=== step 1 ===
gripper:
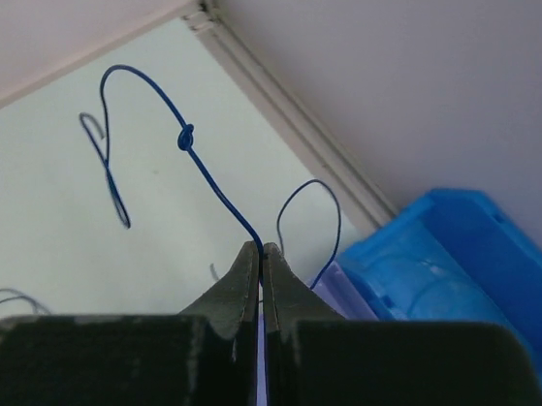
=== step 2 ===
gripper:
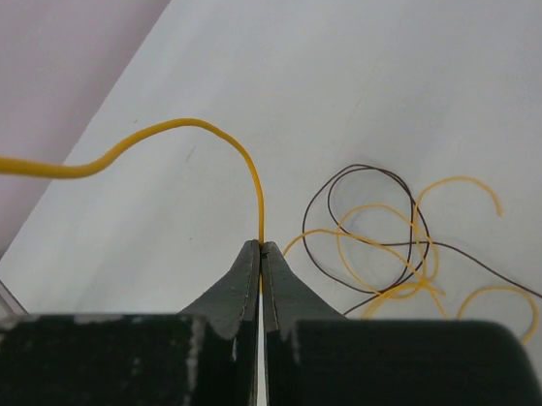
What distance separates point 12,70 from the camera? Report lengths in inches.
22.1 inches

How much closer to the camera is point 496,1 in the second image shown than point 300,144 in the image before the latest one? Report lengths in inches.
4.8 inches

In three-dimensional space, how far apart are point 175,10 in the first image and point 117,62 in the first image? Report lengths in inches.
5.6 inches

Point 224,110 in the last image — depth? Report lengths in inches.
20.7 inches

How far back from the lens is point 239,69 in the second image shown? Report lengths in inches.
21.4 inches

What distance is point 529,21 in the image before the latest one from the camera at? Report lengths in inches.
9.9 inches

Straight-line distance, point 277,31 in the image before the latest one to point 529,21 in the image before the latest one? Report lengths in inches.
14.1 inches

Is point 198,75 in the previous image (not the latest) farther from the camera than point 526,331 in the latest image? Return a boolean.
True

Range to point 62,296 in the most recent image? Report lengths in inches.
20.5 inches

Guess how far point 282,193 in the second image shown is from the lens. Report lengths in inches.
17.3 inches

